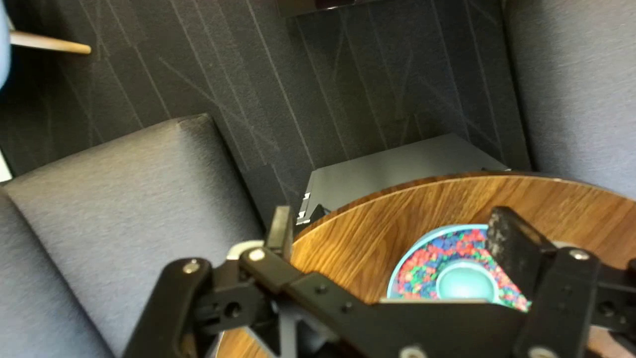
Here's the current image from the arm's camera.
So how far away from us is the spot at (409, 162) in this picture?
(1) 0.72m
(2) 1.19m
(2)

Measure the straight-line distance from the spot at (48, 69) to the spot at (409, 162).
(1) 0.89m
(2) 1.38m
(2)

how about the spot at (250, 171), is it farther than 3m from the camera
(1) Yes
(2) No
(2)

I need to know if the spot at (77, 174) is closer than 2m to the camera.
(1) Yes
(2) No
(1)

